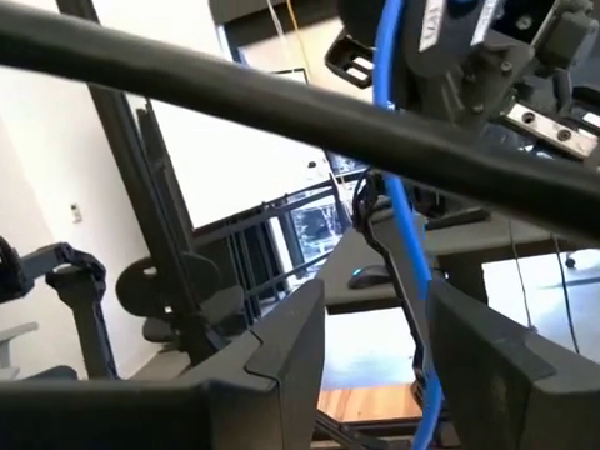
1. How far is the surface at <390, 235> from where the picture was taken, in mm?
595 mm
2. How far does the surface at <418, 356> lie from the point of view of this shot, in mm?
577 mm
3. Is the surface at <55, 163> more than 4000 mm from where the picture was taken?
no
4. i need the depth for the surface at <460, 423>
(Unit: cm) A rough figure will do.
8 cm
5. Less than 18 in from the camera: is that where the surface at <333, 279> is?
no
